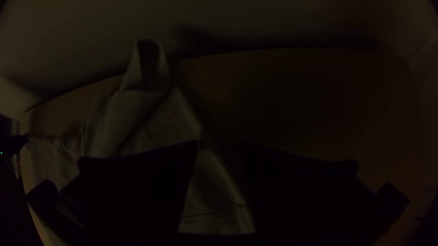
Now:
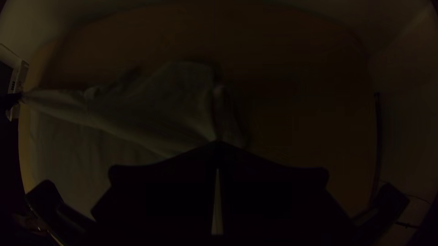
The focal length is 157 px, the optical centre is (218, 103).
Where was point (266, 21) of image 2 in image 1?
[331, 93]
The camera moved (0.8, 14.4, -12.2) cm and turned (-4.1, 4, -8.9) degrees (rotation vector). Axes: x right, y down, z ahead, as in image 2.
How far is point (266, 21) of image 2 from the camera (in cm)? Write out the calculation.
Match in image 1: (331, 93)
Lens distortion: too large to triangulate
Estimated depth ≈ 24.1 cm
